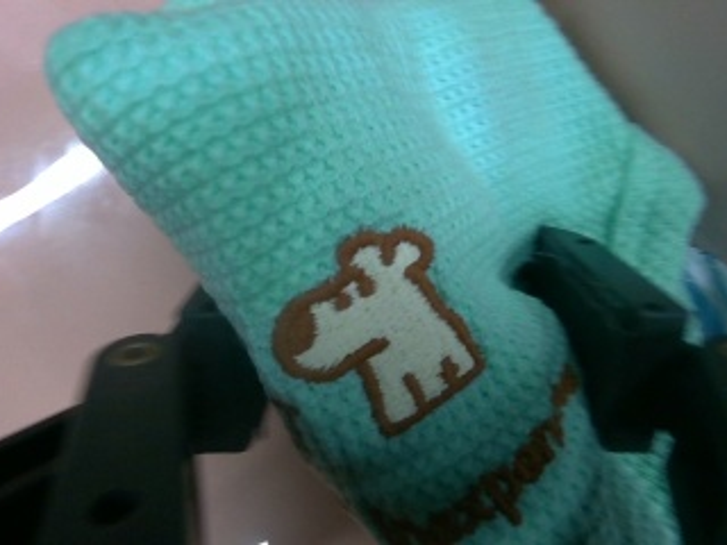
<question>What distance is the teal knitted cloth at (369, 228) from the camera at? A rough figure will do.</question>
<answer>7 centimeters</answer>
<question>How big is the depth gap between the spot at pixel (641, 153) and the spot at pixel (316, 191)? A rough figure will do.</question>
<answer>4 centimeters</answer>
<question>Say the depth of the spot at pixel (19, 425). A rough figure will do.</question>
<answer>11 centimeters</answer>
<question>What is the distance between the camera and the spot at pixel (305, 387)? A rough figure will do.</question>
<answer>7 centimeters</answer>
<question>What's the camera depth reading for the spot at pixel (364, 432)? A rough figure will do.</question>
<answer>7 centimeters</answer>
